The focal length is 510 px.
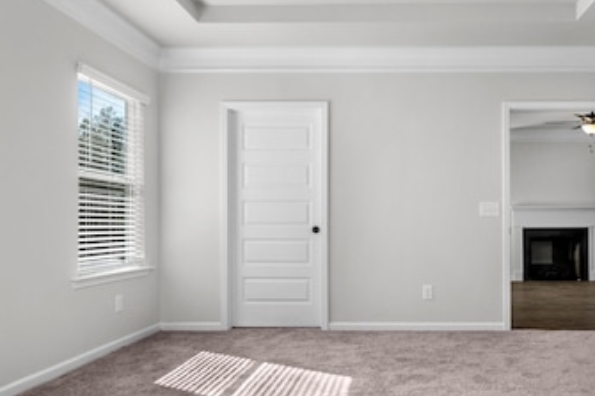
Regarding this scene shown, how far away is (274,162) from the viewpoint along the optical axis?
4.82 meters

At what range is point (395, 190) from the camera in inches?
178

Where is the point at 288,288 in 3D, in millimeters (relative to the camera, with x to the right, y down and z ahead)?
(-53, 832, 4734)

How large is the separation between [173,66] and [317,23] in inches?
58.3

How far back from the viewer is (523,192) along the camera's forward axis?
8.29 metres

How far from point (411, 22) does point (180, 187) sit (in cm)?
245

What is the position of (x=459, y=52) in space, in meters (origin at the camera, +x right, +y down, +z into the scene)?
(1.43, -1.28, 4.42)

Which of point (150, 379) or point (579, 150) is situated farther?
point (579, 150)

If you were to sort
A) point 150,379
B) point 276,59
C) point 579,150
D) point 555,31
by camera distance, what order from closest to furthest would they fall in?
point 150,379
point 555,31
point 276,59
point 579,150

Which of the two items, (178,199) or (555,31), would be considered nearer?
(555,31)

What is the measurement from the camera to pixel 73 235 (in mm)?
3734

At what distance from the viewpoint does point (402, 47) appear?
176 inches

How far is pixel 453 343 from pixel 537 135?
5566 millimetres

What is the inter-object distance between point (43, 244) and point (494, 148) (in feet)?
11.4

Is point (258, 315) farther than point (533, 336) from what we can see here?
Yes

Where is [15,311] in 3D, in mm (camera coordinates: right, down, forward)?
(-1541, 649, 3179)

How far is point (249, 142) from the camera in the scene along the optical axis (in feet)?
16.0

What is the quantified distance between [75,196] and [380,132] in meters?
2.42

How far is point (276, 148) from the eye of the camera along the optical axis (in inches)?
190

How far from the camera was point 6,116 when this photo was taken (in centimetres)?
320

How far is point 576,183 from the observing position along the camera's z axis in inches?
318

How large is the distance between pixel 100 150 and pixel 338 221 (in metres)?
1.93

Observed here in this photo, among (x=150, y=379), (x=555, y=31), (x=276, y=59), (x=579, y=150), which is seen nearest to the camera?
(x=150, y=379)
